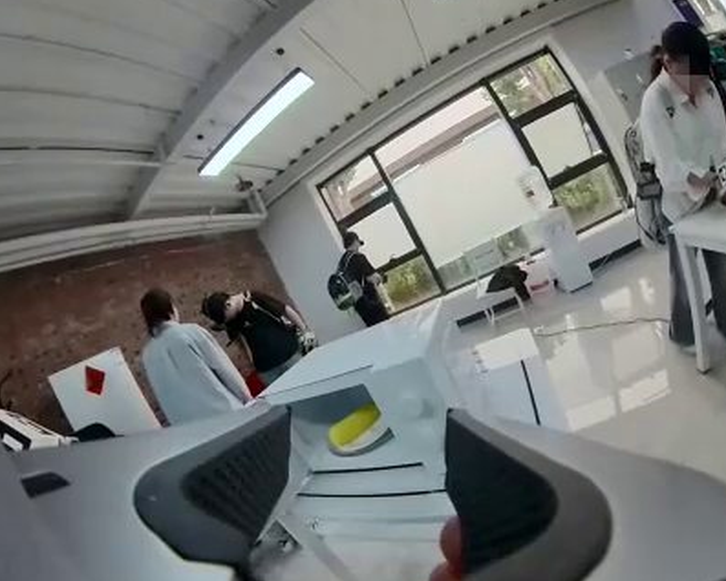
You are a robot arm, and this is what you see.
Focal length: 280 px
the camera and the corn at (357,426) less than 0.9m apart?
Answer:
yes
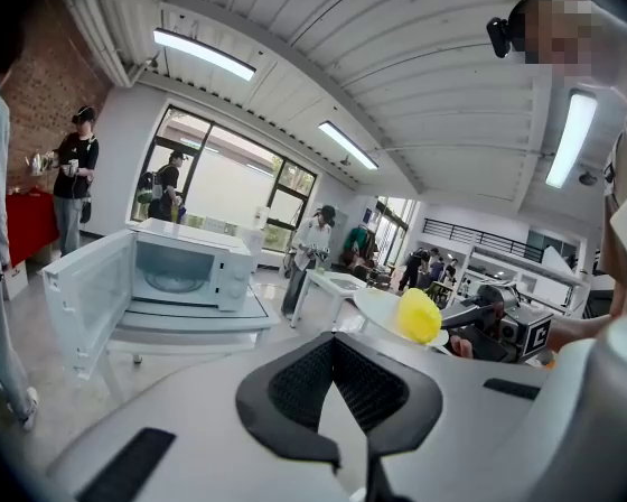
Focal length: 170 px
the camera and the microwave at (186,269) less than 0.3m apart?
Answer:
no
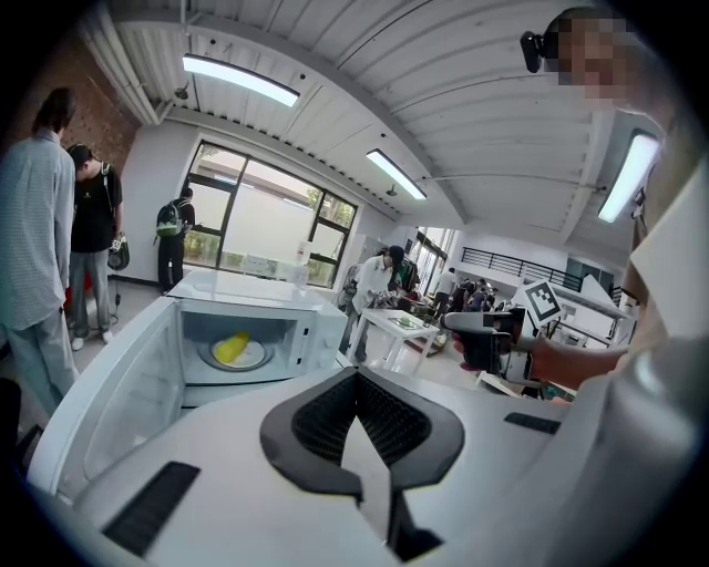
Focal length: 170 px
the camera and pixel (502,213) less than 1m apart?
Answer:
no
